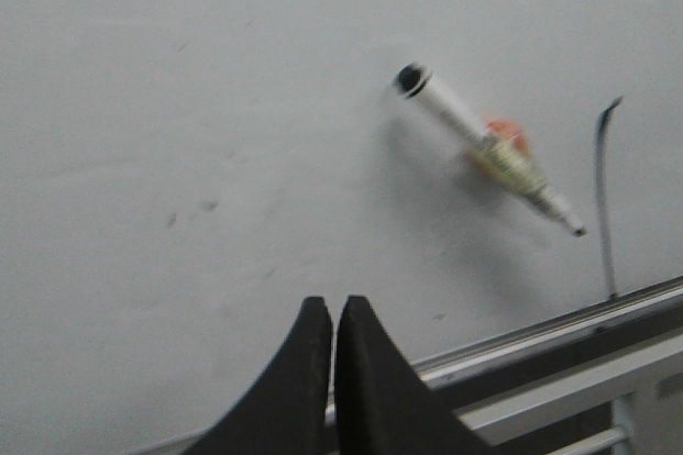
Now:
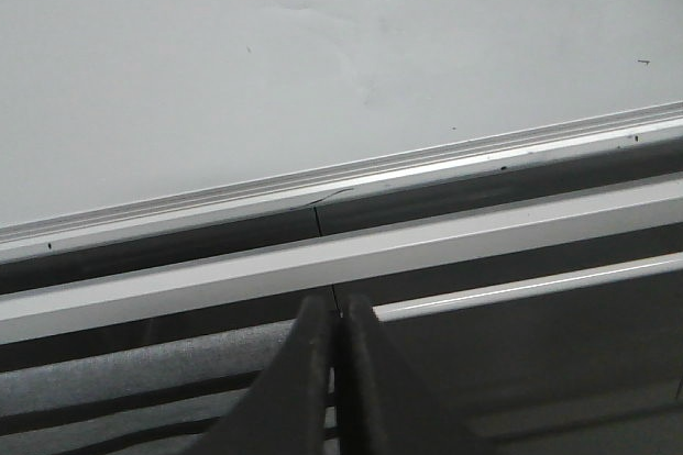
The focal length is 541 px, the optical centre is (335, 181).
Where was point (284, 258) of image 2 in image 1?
out of view
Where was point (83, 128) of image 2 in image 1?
out of view
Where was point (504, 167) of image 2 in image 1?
hidden
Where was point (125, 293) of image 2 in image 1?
out of view
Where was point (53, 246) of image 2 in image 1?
out of view
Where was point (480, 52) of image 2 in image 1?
hidden
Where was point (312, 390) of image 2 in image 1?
on the gripper
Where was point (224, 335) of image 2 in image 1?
out of view
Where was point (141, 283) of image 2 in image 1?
out of view
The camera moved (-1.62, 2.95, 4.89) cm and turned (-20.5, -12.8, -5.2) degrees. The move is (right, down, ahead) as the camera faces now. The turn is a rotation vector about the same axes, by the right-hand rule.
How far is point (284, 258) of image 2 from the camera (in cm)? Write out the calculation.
Match in image 1: out of view, so can't triangulate
Depth ~ 28.7 cm
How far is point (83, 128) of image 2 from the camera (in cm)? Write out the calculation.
Match in image 1: out of view, so can't triangulate
Depth ~ 23.2 cm
